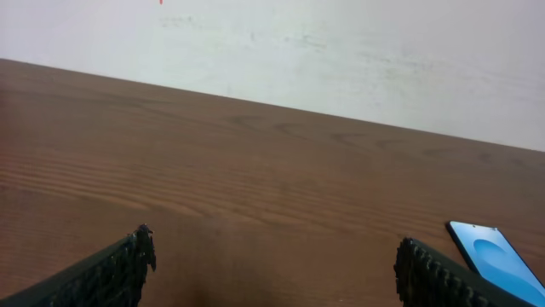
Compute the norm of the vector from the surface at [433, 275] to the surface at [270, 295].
Somewhere around 20.6 cm.
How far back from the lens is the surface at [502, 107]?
Looks like 62.5 cm.
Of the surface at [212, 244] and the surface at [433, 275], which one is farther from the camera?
I'd go with the surface at [212, 244].
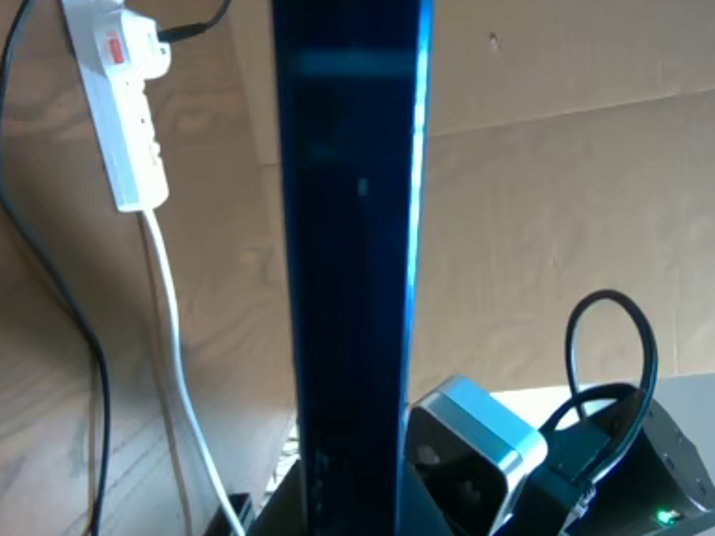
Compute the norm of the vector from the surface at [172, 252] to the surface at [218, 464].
Somewhere around 22.8 cm.
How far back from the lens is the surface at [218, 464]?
Looks like 63.1 cm.
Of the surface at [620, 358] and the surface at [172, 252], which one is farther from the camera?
I'd go with the surface at [620, 358].
